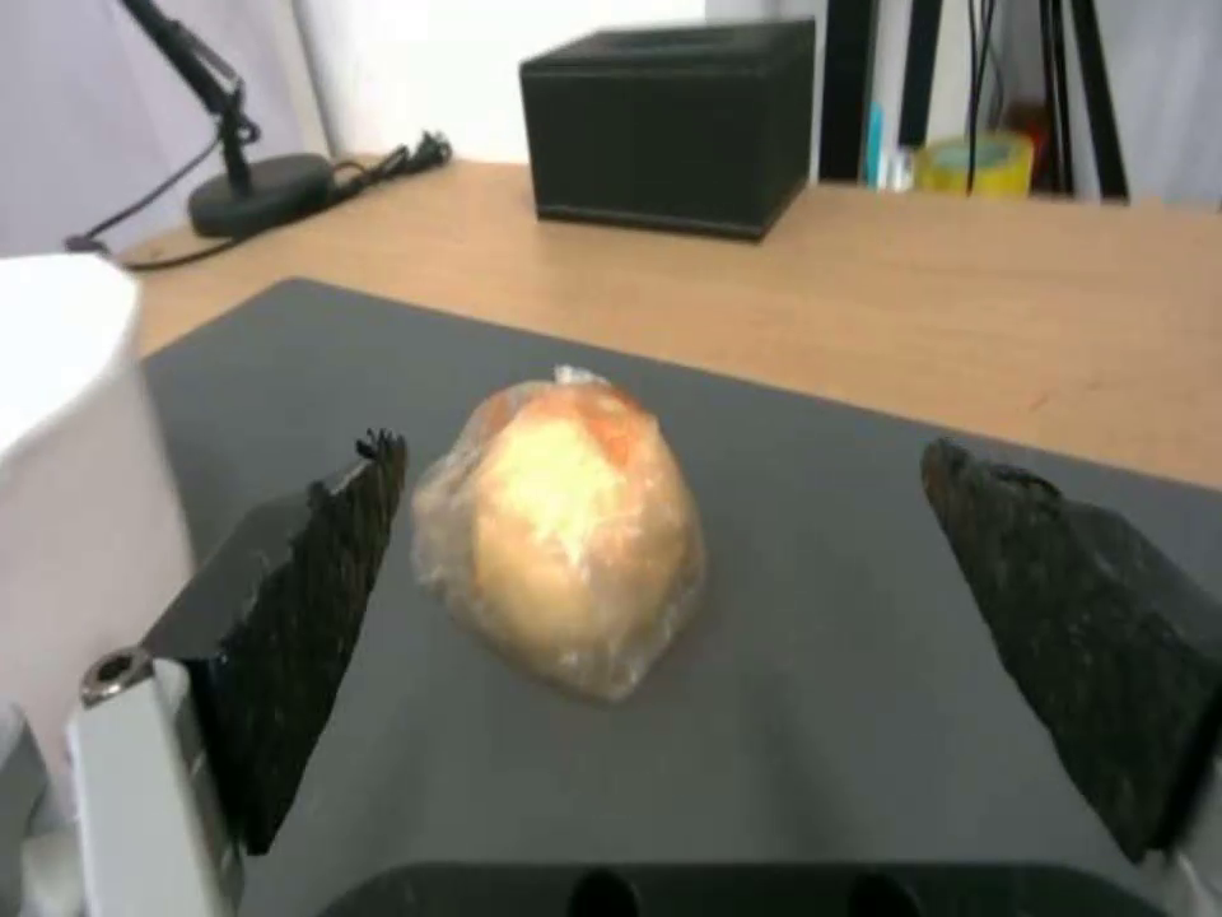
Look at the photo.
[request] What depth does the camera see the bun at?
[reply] 17.7 centimeters
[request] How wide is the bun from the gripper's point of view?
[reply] 9.0 centimeters
